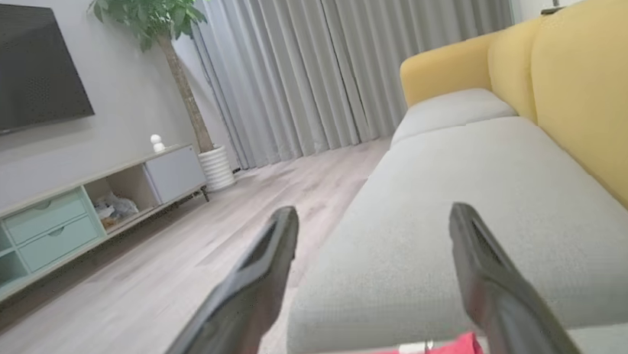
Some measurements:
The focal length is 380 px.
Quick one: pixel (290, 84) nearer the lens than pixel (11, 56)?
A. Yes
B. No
B
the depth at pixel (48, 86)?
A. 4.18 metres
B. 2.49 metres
B
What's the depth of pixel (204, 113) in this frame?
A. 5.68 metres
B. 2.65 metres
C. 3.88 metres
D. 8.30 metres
C
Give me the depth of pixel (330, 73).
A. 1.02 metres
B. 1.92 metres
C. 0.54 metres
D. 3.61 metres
D
